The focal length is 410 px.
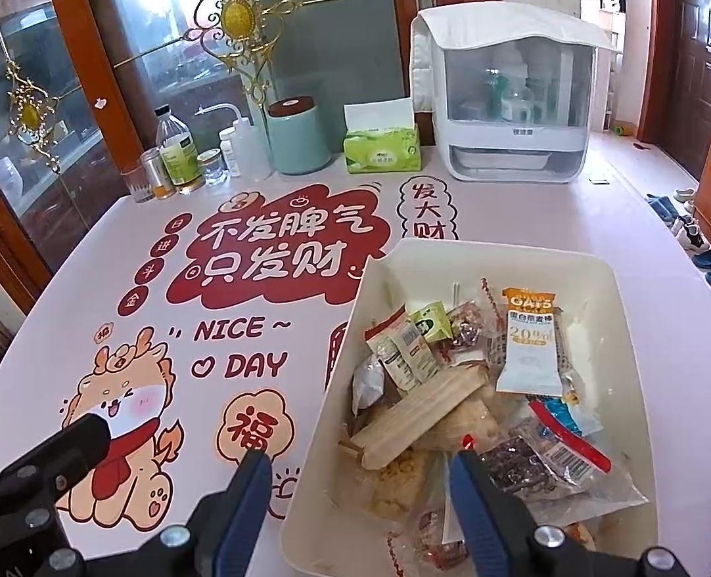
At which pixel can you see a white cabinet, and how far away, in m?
[510, 99], 0.536 m

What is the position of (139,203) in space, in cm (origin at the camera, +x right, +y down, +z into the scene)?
(-48.4, -20.9, 80.7)

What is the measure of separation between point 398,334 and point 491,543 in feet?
0.876

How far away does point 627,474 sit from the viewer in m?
0.207

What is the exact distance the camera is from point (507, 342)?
31.0 centimetres

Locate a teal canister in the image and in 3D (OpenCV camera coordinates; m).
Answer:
(300,135), at (-0.098, -0.279, 0.686)

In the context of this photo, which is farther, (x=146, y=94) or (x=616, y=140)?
(x=616, y=140)

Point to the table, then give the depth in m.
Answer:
(681, 322), 0.374 m

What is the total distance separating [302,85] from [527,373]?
69.5 centimetres

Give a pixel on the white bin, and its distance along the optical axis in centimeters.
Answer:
(627, 363), 26.8 centimeters

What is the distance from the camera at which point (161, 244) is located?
64.7 cm

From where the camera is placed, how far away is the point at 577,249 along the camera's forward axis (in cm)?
48.7

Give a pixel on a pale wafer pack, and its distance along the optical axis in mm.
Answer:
(418, 414), 268 mm

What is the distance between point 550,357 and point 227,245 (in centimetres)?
48.6

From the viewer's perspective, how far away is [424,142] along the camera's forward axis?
0.749 meters

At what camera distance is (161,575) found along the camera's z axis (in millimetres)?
57

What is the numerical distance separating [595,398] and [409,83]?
2.147 feet

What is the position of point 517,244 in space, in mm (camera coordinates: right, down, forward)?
(215, -64, 508)

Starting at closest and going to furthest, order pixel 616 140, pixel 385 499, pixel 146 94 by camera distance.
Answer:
pixel 385 499
pixel 146 94
pixel 616 140

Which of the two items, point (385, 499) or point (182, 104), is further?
point (182, 104)

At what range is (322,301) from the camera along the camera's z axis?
0.475 meters

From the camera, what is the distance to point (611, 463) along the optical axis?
20.1 centimetres

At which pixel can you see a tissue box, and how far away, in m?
(382, 148), 0.663 m
